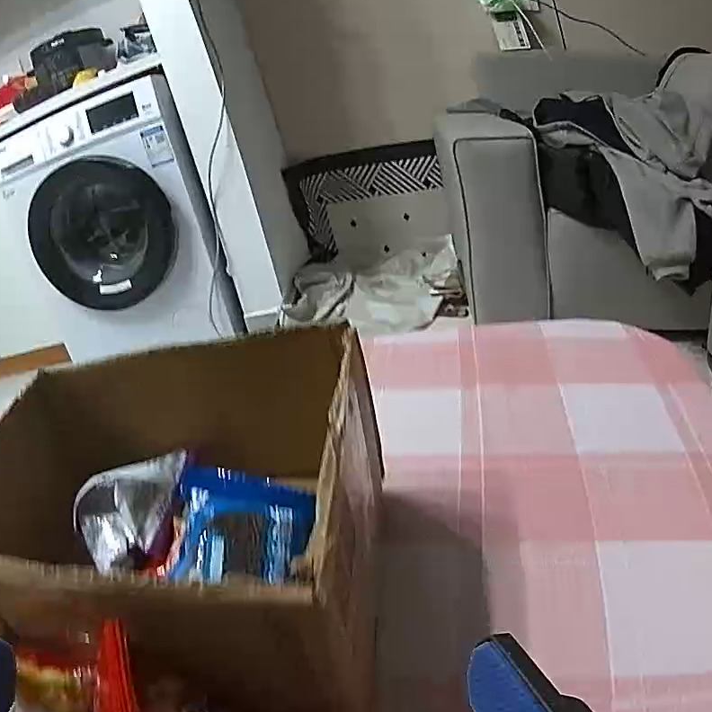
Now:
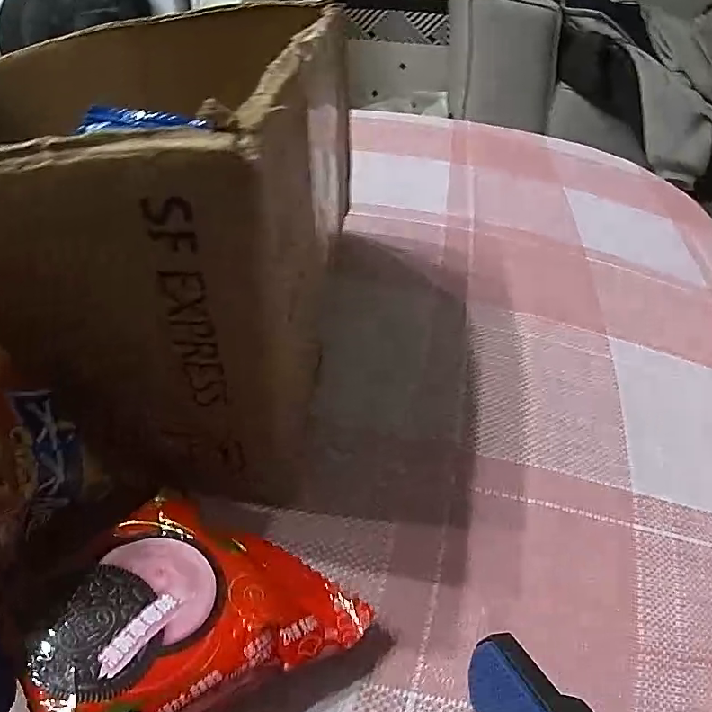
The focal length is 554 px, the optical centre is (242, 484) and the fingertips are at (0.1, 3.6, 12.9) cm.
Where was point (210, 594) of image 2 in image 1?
out of view
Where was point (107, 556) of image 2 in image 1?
out of view
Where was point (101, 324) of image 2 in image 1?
[234, 667]
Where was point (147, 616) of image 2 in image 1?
out of view
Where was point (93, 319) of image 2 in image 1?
[229, 665]
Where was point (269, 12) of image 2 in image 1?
[300, 334]
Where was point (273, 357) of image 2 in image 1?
[349, 671]
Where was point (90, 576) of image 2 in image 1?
out of view
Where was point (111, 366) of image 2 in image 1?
[241, 683]
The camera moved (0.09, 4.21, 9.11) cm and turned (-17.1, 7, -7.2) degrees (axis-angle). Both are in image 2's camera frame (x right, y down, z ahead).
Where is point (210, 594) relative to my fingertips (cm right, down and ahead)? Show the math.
Match in image 1: out of view, so can't triangulate
Depth by eye ≈ 12.9 cm
Right of the camera = (x − centre x) × depth ÷ focal length = (210 − 242) × 12.9 ÷ 554 = -0.7 cm
Down from the camera = (y − centre y) × depth ÷ focal length = (594 − 484) × 12.9 ÷ 554 = 2.6 cm
Offset = (right, down, depth) − fingertips = (-0.7, 2.6, 12.9) − (0.1, 3.6, 12.9) = (-0.8, -1.0, 0.0) cm
Would closing now pinch that exact spot? maybe
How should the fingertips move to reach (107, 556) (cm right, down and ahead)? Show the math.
Match in image 1: out of view, so can't triangulate
Depth by eye ≈ 13.5 cm
Right of the camera = (x − centre x) × depth ÷ focal length = (107 − 242) × 13.5 ÷ 554 = -3.3 cm
Down from the camera = (y − centre y) × depth ÷ focal length = (556 − 484) × 13.5 ÷ 554 = 1.8 cm
Offset = (right, down, depth) − fingertips = (-3.3, 1.8, 13.5) − (0.1, 3.6, 12.9) = (-3.4, -1.8, 0.6) cm
Would closing now pinch that exact spot? maybe
